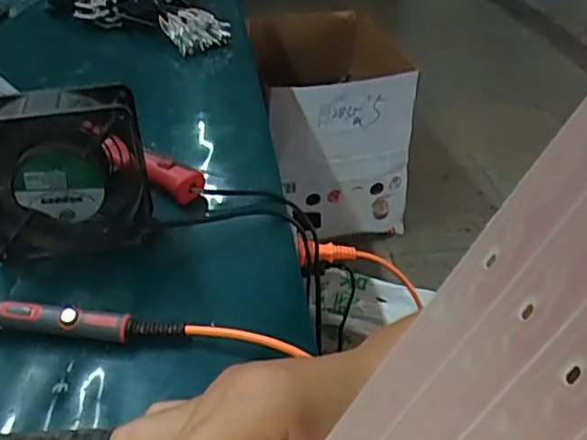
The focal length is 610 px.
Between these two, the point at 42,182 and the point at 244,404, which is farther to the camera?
the point at 42,182

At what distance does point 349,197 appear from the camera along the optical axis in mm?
1531

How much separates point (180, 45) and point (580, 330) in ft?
2.577

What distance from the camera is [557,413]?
115mm

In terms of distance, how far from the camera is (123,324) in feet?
1.282

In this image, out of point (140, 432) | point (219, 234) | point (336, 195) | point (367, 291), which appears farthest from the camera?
point (336, 195)

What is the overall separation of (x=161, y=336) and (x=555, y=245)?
308 millimetres

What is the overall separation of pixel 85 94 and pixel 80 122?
0.028m

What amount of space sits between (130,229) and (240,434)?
0.981 ft

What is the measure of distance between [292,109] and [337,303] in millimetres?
466

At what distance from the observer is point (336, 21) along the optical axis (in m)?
1.863

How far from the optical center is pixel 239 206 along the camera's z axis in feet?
1.707

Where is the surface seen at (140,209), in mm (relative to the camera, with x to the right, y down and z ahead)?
(-117, -8, 466)

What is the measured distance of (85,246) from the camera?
47.3 cm

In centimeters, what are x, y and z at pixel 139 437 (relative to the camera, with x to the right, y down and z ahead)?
(-5.9, 8.3, 23.3)

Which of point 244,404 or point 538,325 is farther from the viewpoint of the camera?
point 244,404

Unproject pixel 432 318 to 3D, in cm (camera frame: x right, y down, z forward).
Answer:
(3.5, 2.5, 15.4)

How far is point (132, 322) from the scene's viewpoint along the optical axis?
1.296ft

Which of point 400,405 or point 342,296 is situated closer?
point 400,405

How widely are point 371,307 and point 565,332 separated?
3.067 feet

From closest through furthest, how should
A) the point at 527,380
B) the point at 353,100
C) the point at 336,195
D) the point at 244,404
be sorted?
1. the point at 527,380
2. the point at 244,404
3. the point at 353,100
4. the point at 336,195

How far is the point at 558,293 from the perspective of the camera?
12.2 centimetres

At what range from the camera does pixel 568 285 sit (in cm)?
12.1
